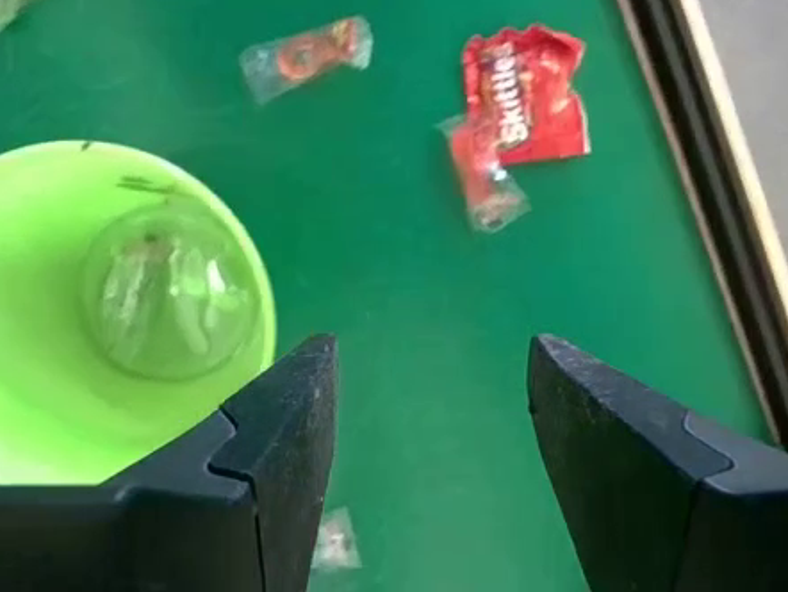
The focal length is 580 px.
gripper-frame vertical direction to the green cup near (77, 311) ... Down.
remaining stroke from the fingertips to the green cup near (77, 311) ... 8.1 in.
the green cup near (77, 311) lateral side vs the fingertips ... Left.
